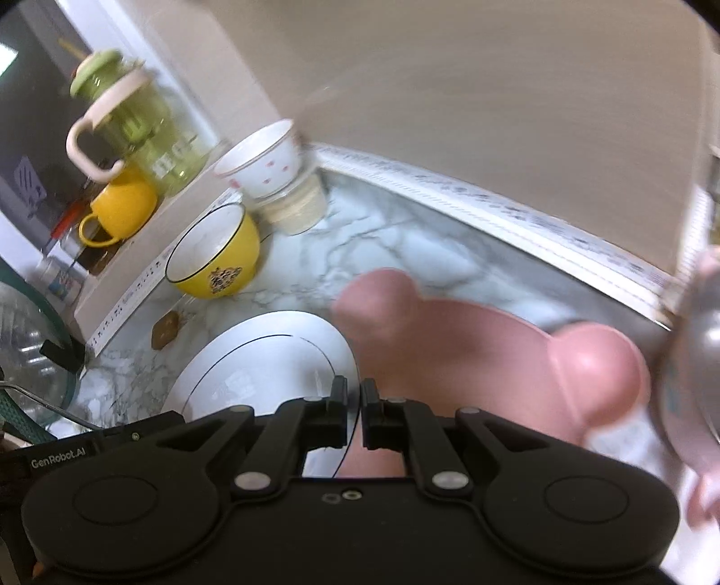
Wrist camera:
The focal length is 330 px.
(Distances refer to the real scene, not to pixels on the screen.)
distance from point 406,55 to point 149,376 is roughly 47 cm
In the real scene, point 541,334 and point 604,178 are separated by 11 cm, point to point.
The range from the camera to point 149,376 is 40 cm.
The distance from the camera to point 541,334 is 20 cm.
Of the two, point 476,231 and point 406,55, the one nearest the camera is point 406,55.
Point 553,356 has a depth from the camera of 19 cm.
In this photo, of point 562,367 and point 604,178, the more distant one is point 562,367.
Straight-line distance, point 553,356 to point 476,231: 12 cm.
